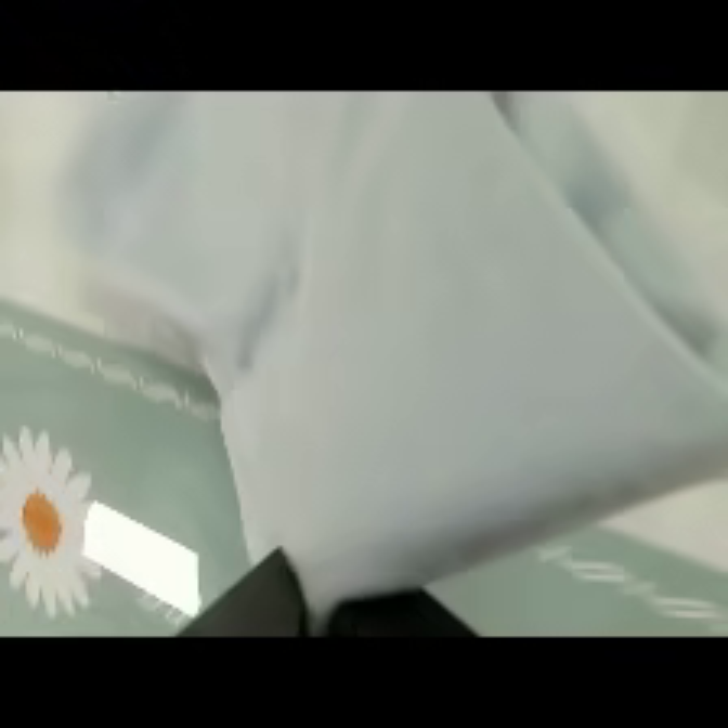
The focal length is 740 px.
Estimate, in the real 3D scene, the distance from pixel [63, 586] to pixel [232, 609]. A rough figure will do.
approx. 40cm
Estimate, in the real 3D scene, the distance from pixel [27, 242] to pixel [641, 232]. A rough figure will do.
approx. 36cm
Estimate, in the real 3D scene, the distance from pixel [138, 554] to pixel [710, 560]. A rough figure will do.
approx. 31cm
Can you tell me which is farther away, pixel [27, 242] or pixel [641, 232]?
pixel [27, 242]
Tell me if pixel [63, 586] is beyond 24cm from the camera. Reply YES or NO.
YES
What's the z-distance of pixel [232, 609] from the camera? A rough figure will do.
approx. 14cm
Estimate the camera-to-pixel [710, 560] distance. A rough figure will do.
approx. 29cm
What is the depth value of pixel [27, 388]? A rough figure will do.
approx. 49cm
